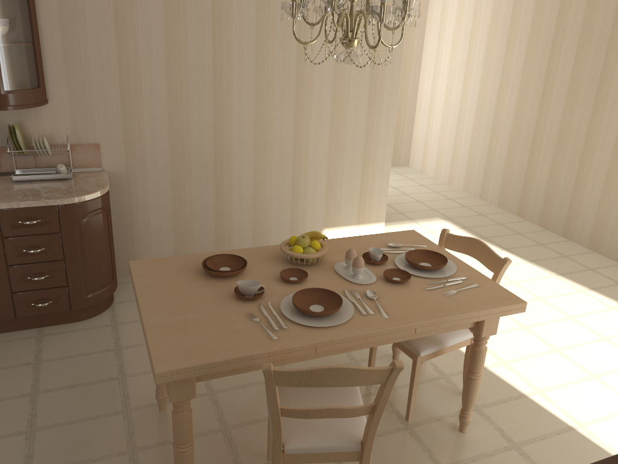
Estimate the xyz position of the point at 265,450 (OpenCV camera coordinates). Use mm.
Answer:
(-200, 1010, 2479)

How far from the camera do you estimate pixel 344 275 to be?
8.05 feet

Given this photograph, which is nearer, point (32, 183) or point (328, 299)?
point (328, 299)

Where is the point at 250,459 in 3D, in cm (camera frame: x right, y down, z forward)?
(-27, 103, 242)

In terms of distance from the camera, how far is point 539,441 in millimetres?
2620

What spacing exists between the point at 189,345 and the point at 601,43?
4.61 m

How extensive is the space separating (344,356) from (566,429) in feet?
4.01

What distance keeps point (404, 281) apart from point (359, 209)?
226cm

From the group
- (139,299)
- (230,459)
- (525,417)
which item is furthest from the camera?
(525,417)

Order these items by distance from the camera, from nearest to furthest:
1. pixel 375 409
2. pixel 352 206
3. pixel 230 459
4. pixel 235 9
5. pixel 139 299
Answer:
pixel 375 409, pixel 139 299, pixel 230 459, pixel 235 9, pixel 352 206

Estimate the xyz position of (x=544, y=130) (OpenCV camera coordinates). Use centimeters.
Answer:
(237, -102, 540)

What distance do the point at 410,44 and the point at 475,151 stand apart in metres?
1.77

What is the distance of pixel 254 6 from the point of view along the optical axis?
3.69 metres

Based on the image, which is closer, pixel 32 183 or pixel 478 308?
pixel 478 308

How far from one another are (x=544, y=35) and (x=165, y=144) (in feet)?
12.7

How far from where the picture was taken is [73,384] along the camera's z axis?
285cm

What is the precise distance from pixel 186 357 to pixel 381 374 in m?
0.66

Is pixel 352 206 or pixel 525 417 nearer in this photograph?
pixel 525 417

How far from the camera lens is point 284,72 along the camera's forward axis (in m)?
3.94

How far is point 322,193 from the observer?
4.42 m

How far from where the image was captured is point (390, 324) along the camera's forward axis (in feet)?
6.83

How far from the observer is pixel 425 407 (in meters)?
2.81

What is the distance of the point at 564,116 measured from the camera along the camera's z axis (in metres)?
5.15
